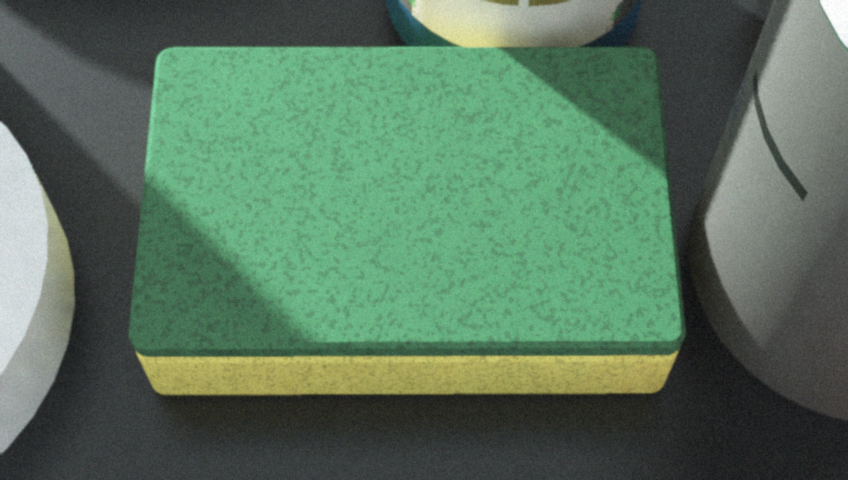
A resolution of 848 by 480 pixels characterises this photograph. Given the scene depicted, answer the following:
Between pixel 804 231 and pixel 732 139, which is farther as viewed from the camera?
pixel 732 139

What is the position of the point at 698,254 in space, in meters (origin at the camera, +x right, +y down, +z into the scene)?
(0.057, 0.003, 0.285)

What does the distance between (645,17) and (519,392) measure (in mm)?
102

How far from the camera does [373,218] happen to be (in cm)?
27.2

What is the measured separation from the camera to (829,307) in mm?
243

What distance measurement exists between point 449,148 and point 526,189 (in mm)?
18

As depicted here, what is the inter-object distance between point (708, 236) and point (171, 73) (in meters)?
0.12

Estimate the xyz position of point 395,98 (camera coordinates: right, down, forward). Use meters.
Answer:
(-0.006, -0.029, 0.285)

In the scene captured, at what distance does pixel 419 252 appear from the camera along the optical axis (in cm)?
26.9

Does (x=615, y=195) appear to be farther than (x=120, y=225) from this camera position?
No

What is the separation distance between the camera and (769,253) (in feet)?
0.81

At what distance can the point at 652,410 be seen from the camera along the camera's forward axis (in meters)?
0.28

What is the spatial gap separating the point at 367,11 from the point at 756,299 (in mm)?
122

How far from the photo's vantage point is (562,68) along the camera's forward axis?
289 mm

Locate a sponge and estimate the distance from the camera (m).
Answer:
[407,222], 0.272 m

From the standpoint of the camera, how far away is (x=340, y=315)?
26.3 cm

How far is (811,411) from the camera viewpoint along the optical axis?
283 mm

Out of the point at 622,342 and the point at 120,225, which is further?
the point at 120,225
